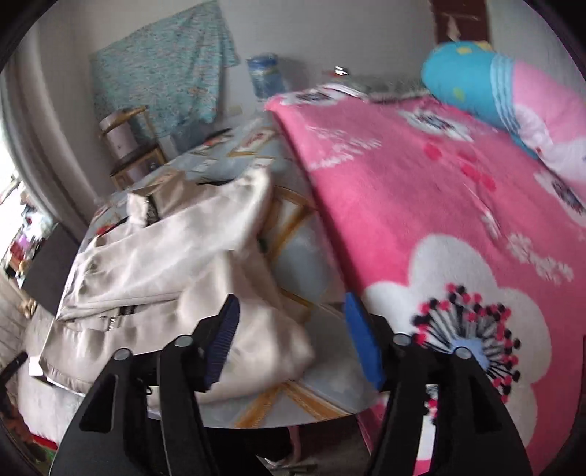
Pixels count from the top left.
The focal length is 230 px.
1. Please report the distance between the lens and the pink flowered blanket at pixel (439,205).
9.3 inches.
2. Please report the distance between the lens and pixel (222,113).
67.7 inches.
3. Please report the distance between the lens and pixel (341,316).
8.0 inches.
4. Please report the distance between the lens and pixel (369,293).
8.8 inches.
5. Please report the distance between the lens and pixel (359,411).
5.5 inches.
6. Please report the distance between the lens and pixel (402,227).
8.9 inches.
